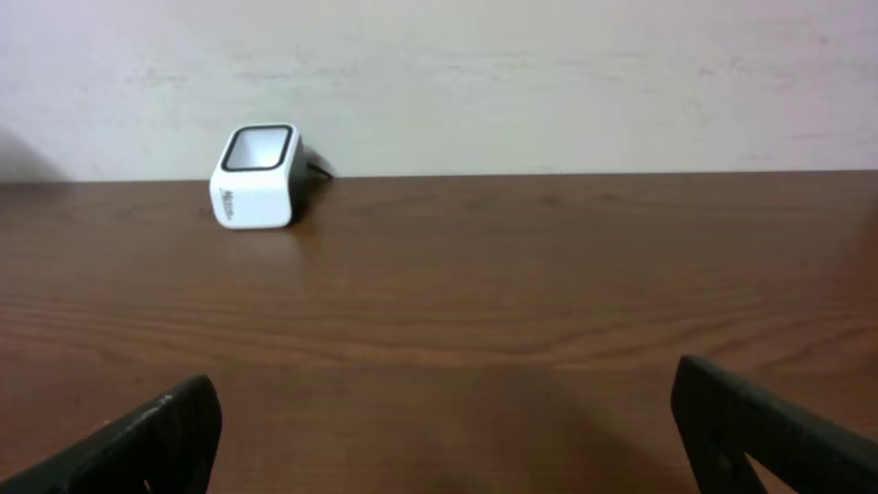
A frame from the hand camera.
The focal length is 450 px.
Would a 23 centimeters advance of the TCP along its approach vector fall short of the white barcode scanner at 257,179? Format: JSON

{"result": true}

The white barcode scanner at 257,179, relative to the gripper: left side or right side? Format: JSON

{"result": "left"}

